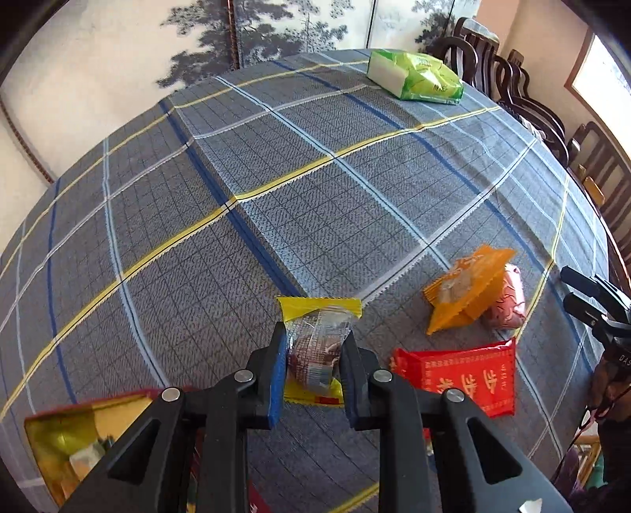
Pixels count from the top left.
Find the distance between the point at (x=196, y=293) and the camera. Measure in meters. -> 0.146 m
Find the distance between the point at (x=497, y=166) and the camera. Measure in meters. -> 0.226 m
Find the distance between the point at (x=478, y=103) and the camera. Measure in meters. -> 0.318 m
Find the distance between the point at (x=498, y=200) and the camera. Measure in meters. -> 0.197 m
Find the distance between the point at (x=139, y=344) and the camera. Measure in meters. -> 0.128 m
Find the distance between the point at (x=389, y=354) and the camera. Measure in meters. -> 0.137 m
